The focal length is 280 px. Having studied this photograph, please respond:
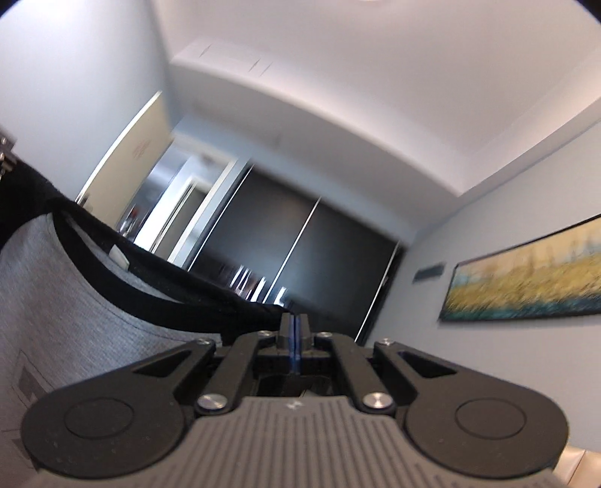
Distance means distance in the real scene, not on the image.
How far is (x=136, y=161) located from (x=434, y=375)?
2741mm

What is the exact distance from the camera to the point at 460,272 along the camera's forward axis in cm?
155.8

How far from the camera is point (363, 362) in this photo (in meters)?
0.07

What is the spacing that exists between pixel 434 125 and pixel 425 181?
44.4 cm

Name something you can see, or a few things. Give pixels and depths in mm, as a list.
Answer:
- framed painting (526, 285): 946 mm

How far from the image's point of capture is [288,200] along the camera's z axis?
8.771 feet

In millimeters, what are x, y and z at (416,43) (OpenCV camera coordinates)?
(734, -1287, 1250)

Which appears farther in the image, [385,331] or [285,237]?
[285,237]

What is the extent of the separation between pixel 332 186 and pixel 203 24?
6.556 feet

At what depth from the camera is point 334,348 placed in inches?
3.47

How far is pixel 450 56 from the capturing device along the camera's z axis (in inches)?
47.46

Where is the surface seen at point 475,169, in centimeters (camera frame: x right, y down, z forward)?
(131.4, -61.5, 170.7)

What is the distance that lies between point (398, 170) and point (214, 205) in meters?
1.65

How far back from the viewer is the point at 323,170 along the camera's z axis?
2.59 metres

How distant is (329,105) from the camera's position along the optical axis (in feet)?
6.12

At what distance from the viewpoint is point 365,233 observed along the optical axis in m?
2.68

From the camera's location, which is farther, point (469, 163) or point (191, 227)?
point (191, 227)

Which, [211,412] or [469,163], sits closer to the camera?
[211,412]
